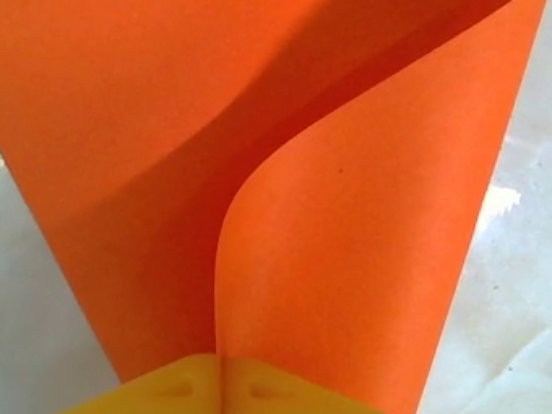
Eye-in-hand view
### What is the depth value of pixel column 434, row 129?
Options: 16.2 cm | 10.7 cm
10.7 cm

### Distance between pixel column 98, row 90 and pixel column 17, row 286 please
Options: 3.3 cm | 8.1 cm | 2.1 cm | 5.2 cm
3.3 cm

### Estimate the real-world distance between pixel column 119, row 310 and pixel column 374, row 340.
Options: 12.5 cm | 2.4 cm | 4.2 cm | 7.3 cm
4.2 cm

